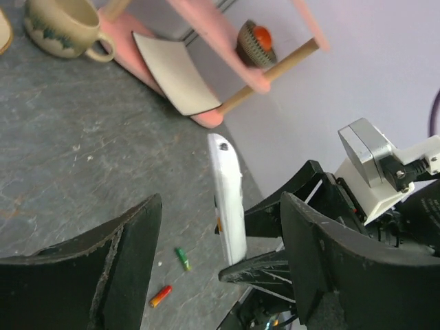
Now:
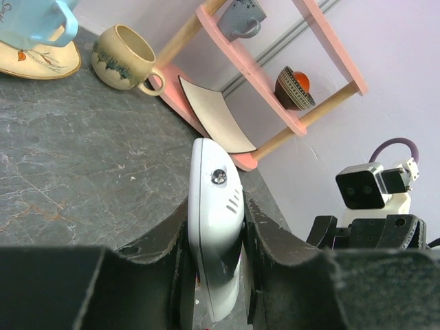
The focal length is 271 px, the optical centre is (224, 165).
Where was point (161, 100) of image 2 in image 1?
[114, 62]
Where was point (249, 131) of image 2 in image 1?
[216, 81]
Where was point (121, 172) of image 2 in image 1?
[76, 153]
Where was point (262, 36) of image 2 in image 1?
out of view
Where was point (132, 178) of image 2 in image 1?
[89, 158]
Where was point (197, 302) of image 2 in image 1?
[160, 264]
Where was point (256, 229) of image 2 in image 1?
on the gripper
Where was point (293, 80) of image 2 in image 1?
[253, 39]
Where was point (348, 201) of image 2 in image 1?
moved
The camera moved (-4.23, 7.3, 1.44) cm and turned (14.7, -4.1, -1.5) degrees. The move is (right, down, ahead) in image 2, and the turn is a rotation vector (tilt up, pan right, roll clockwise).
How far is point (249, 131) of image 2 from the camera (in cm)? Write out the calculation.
Same point in image 1: (216, 81)
Lens distortion: small
Corrected for the turn = (216, 81) rotated by (-14.7, 4.1, 1.5) degrees = (237, 153)
Parallax in y = 153 - 131 = 22 px
Pixels from centre = 153 - 165 = -12 px
Depth = (focal length * move down - pixels from centre * move ahead) / parallax = (271 * 7.3 - (-12) * 1.44) / 22 = (1978.3 - (-17.28)) / 22 = 1995.58 / 22 = 90.7 cm
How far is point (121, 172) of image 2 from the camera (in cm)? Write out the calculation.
Same point in image 1: (76, 153)
Lens distortion: small
Corrected for the turn = (76, 153) rotated by (-14.7, 4.1, 1.5) degrees = (97, 219)
Parallax in y = 219 - 172 = 47 px
Pixels from centre = 219 - 165 = 54 px
Depth = (focal length * move down - pixels from centre * move ahead) / parallax = (271 * 7.3 - 54 * 1.44) / 47 = (1978.3 - 77.76) / 47 = 1900.54 / 47 = 40.4 cm
